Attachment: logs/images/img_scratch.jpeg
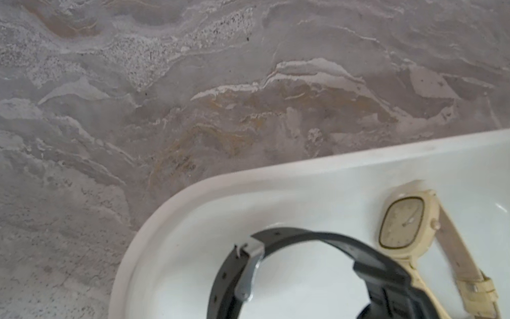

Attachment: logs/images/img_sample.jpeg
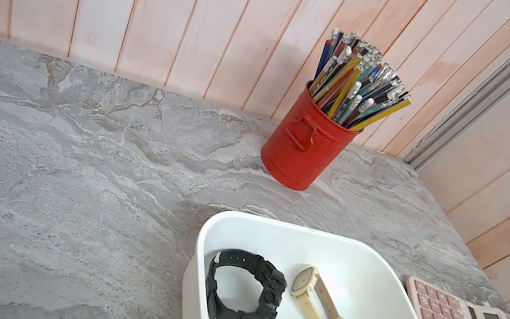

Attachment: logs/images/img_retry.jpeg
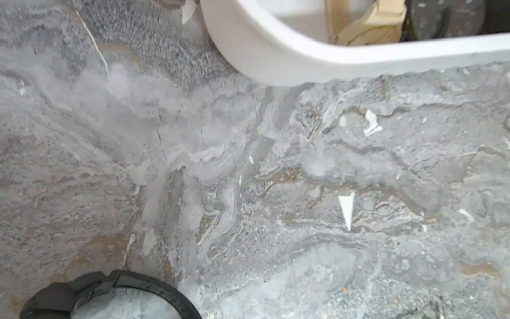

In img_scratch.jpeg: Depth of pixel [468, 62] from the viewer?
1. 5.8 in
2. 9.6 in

2. 9.6 in

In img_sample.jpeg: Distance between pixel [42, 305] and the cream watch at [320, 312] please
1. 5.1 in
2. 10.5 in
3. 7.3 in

2. 10.5 in

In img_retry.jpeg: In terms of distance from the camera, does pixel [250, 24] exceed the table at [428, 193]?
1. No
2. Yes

1. No

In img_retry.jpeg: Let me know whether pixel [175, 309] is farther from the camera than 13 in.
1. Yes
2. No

2. No

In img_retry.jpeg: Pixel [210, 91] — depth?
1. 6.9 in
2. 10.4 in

1. 6.9 in

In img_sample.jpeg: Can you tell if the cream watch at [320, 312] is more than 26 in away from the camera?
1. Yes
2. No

2. No

